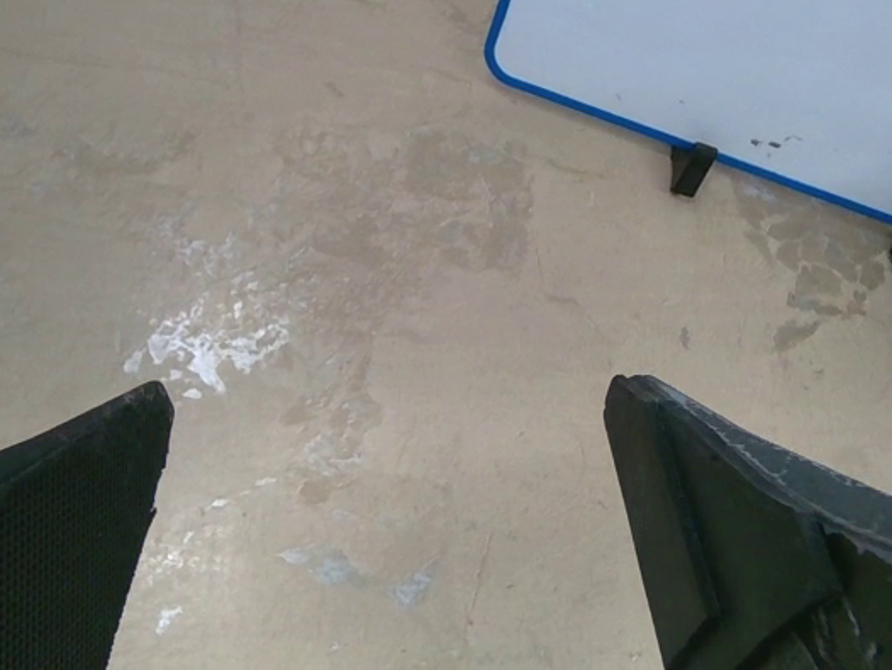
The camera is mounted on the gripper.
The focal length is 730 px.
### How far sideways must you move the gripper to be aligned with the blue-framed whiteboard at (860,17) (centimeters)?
right: 20.5 centimeters

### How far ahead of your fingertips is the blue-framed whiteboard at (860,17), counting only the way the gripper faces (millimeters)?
231 millimeters

